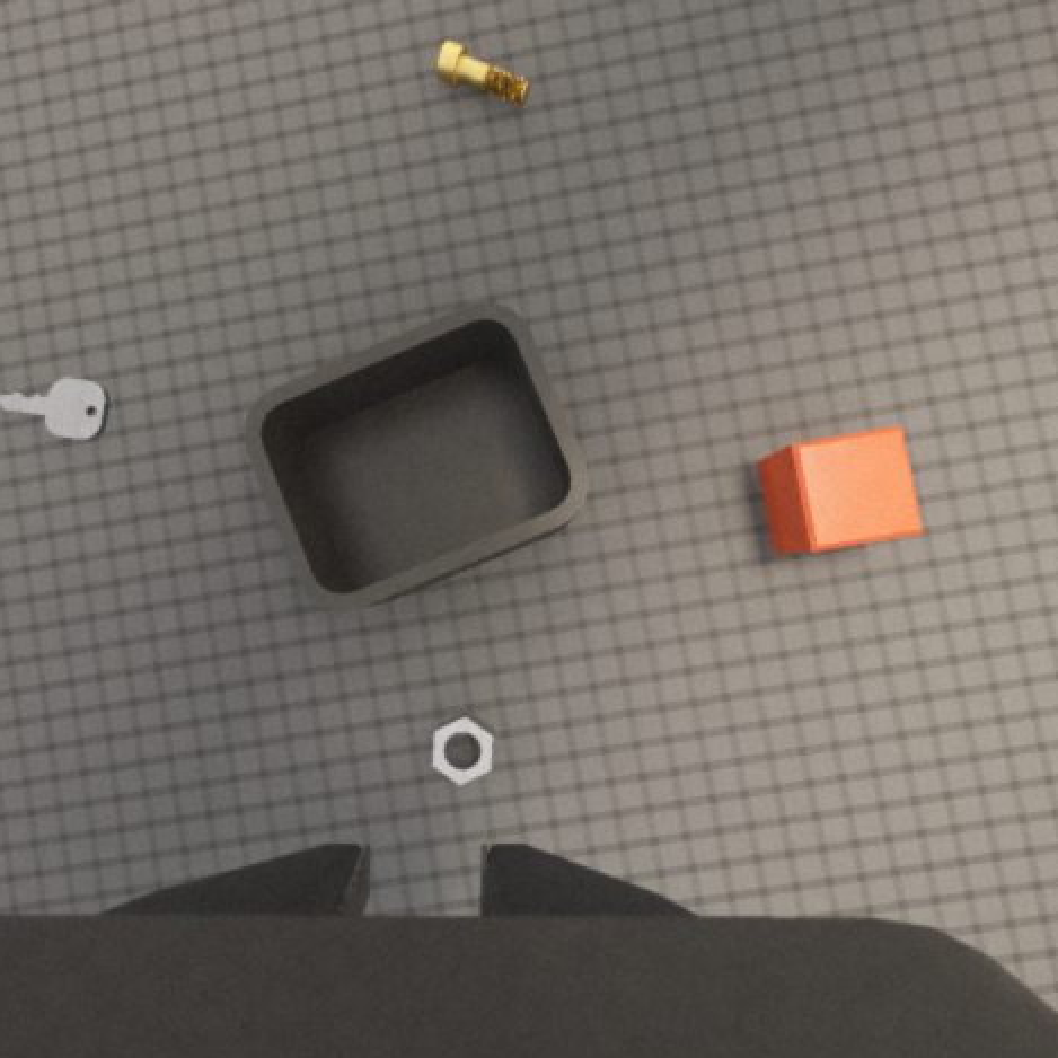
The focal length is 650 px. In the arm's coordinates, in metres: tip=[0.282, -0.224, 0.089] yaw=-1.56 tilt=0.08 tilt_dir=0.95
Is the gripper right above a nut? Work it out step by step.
Nut: pixel (456, 765)
Where the gripper would land: (488, 697)
Offset right in the image: about -0.010 m
Offset up in the image: about -0.021 m
Image right, in the arm's axes = (cos(yaw), sin(yaw)) = (cos(-1.56), sin(-1.56)) = (0.011, -1.000)
Image up, in the arm's axes = (-sin(yaw), cos(yaw)) = (1.000, 0.011)
Move = offset right * image right + offset up * image up = -0.010 * (0.011, -1.000) + (-0.021) * (1.000, 0.011) = (-0.021, 0.010) m
Goal = tip + move = (0.282, -0.224) + (-0.021, 0.010) = (0.261, -0.214) m
Distance to move = sqrt((-0.021)^2 + 0.010^2) = 0.023 m
Lined up (within 0.02 m)? 0.023 >= 0.02, so no
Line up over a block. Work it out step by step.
Block: pixel (840, 492)
Where the gripper would land: (488, 697)
Offset right in the image: about 0.106 m
Offset up in the image: about 0.067 m
Image right, in the arm's axes = (cos(yaw), sin(yaw)) = (cos(-1.56), sin(-1.56)) = (0.011, -1.000)
Image up, in the arm's axes = (-sin(yaw), cos(yaw)) = (1.000, 0.011)
Move = offset right * image right + offset up * image up = 0.106 * (0.011, -1.000) + 0.067 * (1.000, 0.011) = (0.068, -0.105) m
Goal = tip + move = (0.282, -0.224) + (0.068, -0.105) = (0.350, -0.329) m
Distance to move = sqrt(0.068^2 + (-0.105)^2) = 0.125 m
Already lined up (within 0.02 m)? 0.125 >= 0.02, so no
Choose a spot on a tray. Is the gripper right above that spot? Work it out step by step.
Tray: pixel (416, 459)
Where the gripper would land: (488, 697)
Offset right in the image: about -0.025 m
Offset up in the image: about 0.083 m
Image right, in the arm's axes = (cos(yaw), sin(yaw)) = (cos(-1.56), sin(-1.56)) = (0.011, -1.000)
Image up, in the arm's axes = (-sin(yaw), cos(yaw)) = (1.000, 0.011)
Move = offset right * image right + offset up * image up = -0.025 * (0.011, -1.000) + 0.083 * (1.000, 0.011) = (0.083, 0.026) m
Goal = tip + move = (0.282, -0.224) + (0.083, 0.026) = (0.365, -0.198) m
Distance to move = sqrt(0.083^2 + 0.026^2) = 0.087 m
Lined up (within 0.02 m)? 0.087 >= 0.02, so no
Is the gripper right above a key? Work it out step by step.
Key: pixel (66, 407)
Where the gripper would land: (488, 697)
Offset right in the image: about -0.153 m
Offset up in the image: about 0.104 m
Image right, in the arm's axes = (cos(yaw), sin(yaw)) = (cos(-1.56), sin(-1.56)) = (0.011, -1.000)
Image up, in the arm's axes = (-sin(yaw), cos(yaw)) = (1.000, 0.011)
Move = offset right * image right + offset up * image up = -0.153 * (0.011, -1.000) + 0.104 * (1.000, 0.011) = (0.102, 0.154) m
Goal = tip + move = (0.282, -0.224) + (0.102, 0.154) = (0.384, -0.070) m
Distance to move = sqrt(0.102^2 + 0.154^2) = 0.185 m
Lined up (within 0.02 m)? 0.185 >= 0.02, so no
